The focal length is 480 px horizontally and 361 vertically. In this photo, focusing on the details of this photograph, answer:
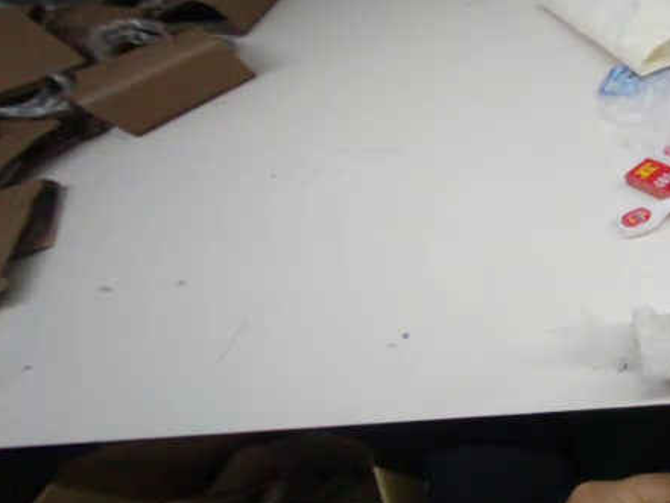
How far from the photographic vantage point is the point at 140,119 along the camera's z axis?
0.979 meters

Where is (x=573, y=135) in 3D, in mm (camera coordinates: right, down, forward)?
(250, -172, 482)

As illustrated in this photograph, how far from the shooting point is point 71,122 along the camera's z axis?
1.098 meters

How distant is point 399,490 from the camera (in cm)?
56.0

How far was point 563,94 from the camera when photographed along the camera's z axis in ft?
1.745

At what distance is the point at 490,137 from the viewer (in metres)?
0.560

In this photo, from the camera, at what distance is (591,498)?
237mm

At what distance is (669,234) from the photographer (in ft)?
1.158

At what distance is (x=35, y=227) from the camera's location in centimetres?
90.6

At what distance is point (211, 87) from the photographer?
3.215 ft
